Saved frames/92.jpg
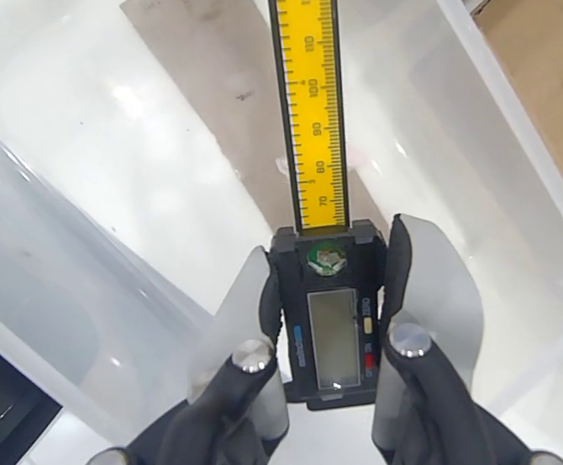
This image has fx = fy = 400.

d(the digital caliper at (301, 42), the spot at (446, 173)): 16.8 centimetres
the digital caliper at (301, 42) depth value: 10.3 centimetres
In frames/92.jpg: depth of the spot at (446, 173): 24.0 centimetres
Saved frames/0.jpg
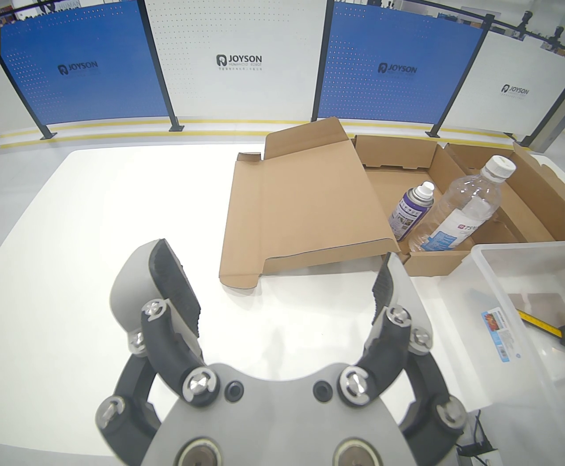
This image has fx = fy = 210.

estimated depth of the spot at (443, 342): 28.4 centimetres
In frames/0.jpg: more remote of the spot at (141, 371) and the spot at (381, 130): the spot at (381, 130)
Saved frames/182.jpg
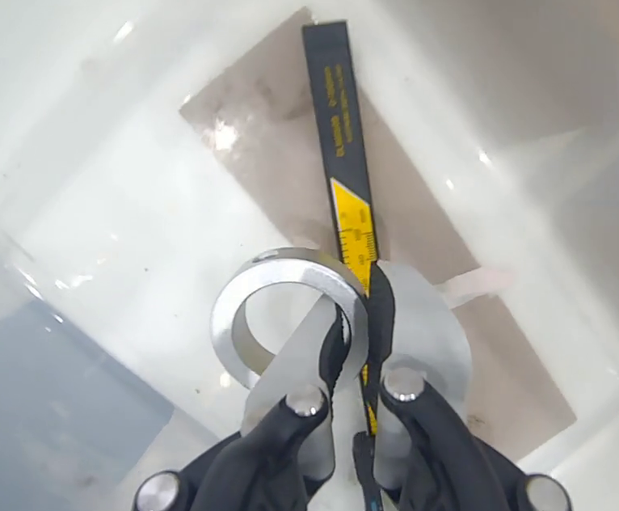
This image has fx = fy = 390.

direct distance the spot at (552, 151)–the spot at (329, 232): 8.3 centimetres
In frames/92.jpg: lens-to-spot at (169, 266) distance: 23.3 centimetres
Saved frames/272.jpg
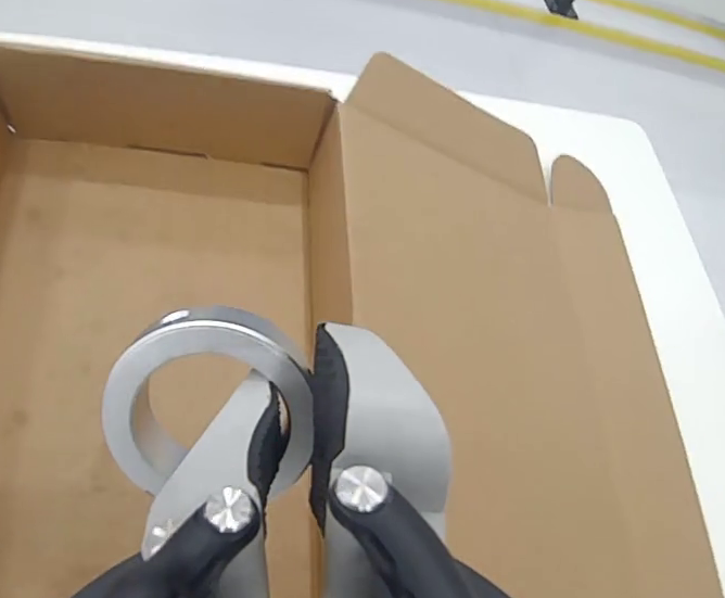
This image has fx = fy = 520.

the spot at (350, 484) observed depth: 8.4 centimetres
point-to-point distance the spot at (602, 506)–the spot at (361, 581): 29.0 centimetres
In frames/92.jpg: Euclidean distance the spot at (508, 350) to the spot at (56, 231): 29.5 centimetres
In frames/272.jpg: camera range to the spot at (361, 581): 8.1 centimetres
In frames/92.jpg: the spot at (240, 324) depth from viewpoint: 9.9 centimetres
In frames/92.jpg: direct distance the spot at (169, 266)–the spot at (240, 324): 14.4 centimetres
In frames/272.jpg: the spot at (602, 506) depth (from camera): 31.9 centimetres
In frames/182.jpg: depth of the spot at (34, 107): 15.3 centimetres
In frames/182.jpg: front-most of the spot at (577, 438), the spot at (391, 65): the spot at (391, 65)
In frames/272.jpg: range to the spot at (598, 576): 28.9 centimetres
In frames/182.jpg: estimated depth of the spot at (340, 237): 14.1 centimetres
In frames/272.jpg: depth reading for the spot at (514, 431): 29.8 centimetres
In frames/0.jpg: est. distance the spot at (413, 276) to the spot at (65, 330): 52.6 centimetres
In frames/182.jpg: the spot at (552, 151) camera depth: 12.2 centimetres
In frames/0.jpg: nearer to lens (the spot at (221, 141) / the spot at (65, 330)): the spot at (65, 330)
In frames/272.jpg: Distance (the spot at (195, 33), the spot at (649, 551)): 180.4 centimetres
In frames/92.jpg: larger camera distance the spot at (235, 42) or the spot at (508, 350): the spot at (508, 350)
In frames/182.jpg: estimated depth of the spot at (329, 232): 15.5 centimetres
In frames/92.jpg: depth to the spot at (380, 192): 23.8 centimetres
